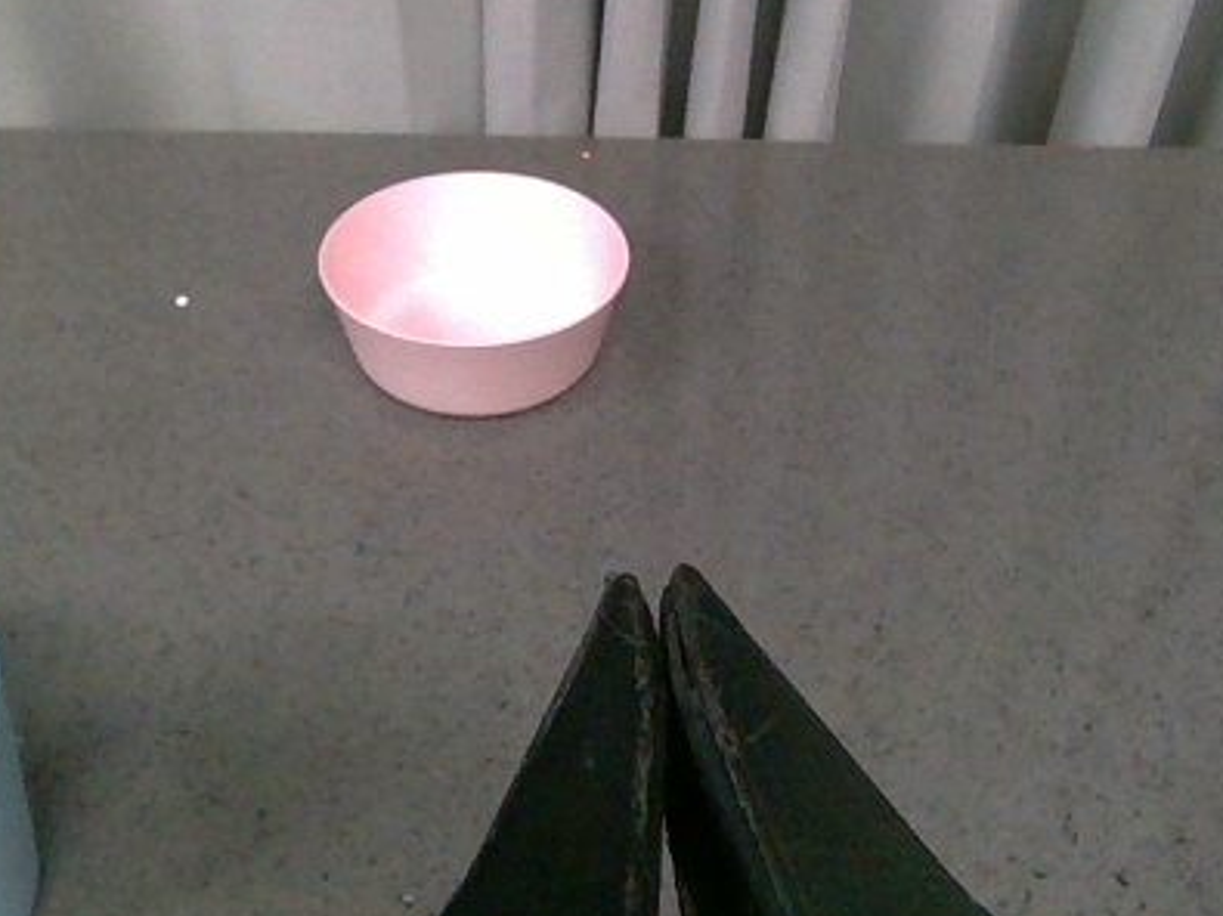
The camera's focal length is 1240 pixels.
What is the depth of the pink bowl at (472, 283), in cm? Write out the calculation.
Actual size ≈ 11.3 cm
Opposite edges: (329, 293), (617, 293)
Size in the image = 617 - 329 = 288 px
Depth = focal length * actual size / size in the image = 1240 * 11.3 / 288 = 48.7 cm
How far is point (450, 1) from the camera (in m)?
0.607
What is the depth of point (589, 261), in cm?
50.2
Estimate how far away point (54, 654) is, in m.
0.374
